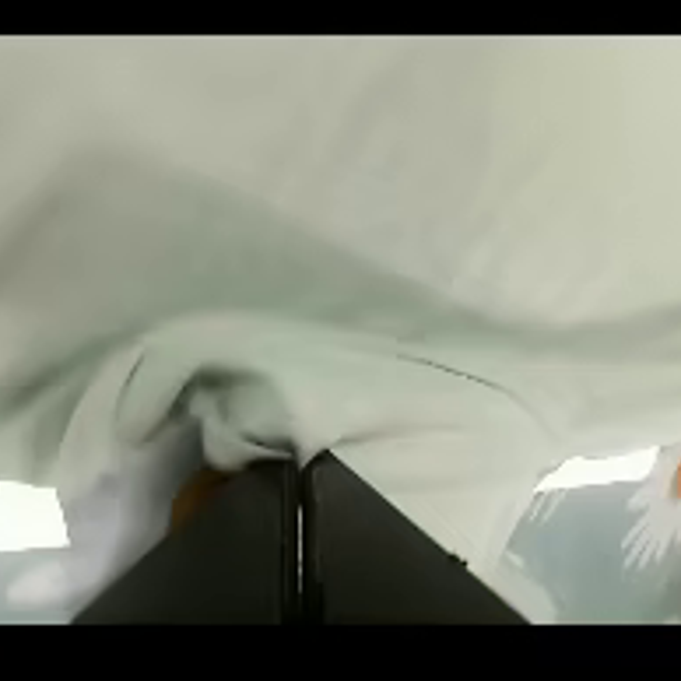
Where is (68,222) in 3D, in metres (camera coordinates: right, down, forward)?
(-0.057, -0.025, 0.174)

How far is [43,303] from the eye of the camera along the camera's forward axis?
0.587 ft

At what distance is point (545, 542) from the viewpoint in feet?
1.249

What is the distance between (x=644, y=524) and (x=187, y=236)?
0.336 meters

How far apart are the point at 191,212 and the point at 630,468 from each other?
0.285 m

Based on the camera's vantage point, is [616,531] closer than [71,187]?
No

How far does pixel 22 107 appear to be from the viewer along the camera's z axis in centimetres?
15.9

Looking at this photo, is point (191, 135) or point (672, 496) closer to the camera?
point (191, 135)

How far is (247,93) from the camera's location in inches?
7.36

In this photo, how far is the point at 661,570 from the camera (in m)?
0.482

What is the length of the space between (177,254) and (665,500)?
1.128ft

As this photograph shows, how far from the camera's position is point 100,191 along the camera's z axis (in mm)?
175

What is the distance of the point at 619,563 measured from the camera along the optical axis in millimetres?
441

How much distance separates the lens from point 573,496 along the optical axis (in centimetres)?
37.9

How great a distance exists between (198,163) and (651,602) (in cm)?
41.7

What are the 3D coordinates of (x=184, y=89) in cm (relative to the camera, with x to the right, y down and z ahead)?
(-3.3, -5.3, 17.7)

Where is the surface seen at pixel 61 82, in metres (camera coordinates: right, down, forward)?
(-0.054, -0.050, 0.161)

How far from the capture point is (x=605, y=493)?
1.304 feet

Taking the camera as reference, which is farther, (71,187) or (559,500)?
(559,500)

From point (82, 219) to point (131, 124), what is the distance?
0.022 m
